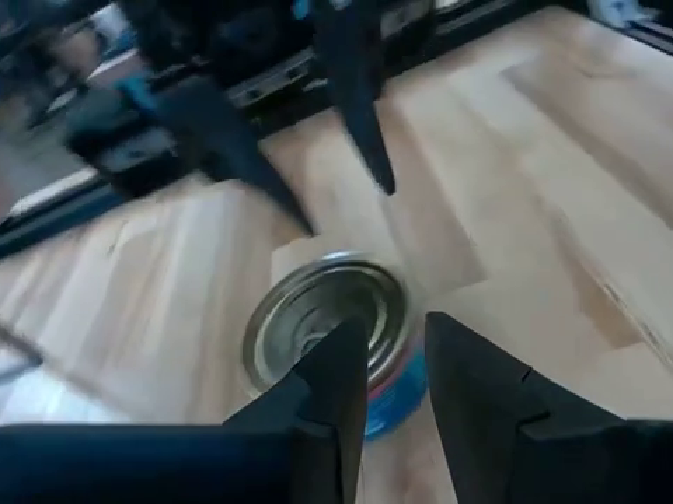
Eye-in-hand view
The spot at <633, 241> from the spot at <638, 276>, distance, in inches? My estimate is 0.9in.
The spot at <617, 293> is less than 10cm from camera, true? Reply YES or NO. NO.
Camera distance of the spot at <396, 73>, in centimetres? Close to 48.3cm.
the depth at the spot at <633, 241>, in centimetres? About 21.7cm.
